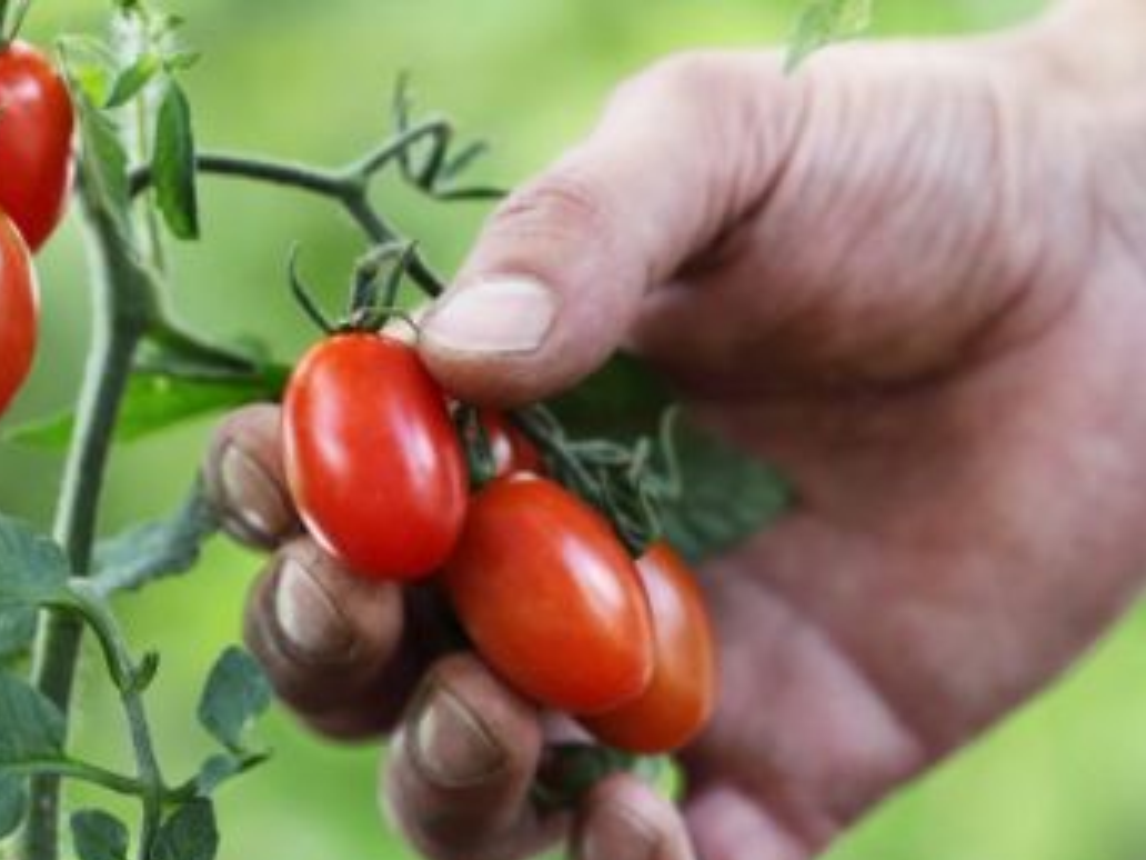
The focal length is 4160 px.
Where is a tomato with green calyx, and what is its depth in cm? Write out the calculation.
Position in the image: (374, 458)
Endpoints: (334, 335), (411, 581)
Size in the image = sqrt((411 - 334)^2 + (581 - 335)^2) = 258 px
Actual size: about 4.3 cm
Depth = focal length * actual size / size in the image = 4160 * 4.3 / 258 = 69.3 cm
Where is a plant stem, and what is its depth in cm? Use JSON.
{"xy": [61, 685], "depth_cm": 69.1}
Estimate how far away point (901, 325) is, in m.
0.905
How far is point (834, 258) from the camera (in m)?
0.874
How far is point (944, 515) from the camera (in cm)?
94.6
